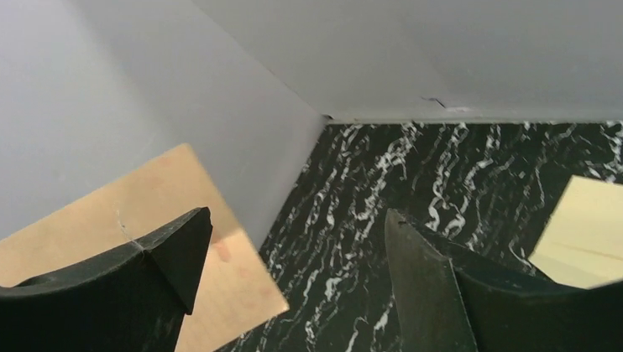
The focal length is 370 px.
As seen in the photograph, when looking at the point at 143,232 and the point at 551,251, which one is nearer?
the point at 143,232

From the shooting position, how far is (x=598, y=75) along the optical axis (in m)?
0.432

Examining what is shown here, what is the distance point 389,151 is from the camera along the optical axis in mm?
715

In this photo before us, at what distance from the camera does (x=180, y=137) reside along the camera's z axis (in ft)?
2.484

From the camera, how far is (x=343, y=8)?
1.867 ft

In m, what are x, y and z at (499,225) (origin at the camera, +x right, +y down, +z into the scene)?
(0.256, 0.068, 0.492)

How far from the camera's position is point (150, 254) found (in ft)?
0.307

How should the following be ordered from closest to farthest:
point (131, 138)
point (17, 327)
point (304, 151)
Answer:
point (17, 327) < point (131, 138) < point (304, 151)

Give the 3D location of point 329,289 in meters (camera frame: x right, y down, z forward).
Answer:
(0.032, 0.199, 0.639)

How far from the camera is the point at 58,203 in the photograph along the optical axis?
2.108ft

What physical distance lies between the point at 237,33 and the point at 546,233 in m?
0.676

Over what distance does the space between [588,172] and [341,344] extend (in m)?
0.419

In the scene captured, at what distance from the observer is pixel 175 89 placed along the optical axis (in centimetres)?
74.1

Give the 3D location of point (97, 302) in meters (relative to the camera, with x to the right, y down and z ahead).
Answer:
(-0.041, 0.025, 0.070)

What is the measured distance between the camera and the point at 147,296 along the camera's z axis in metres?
0.091

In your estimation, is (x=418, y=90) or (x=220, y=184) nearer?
(x=418, y=90)

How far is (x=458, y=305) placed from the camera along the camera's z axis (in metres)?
0.075

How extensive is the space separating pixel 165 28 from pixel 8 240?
23.99 inches

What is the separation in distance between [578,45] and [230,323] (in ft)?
1.560

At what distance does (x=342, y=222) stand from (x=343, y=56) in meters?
0.316

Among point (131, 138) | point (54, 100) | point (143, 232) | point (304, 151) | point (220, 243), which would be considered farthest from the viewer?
point (304, 151)

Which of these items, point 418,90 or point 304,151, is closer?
point 418,90

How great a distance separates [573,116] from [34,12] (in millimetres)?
846
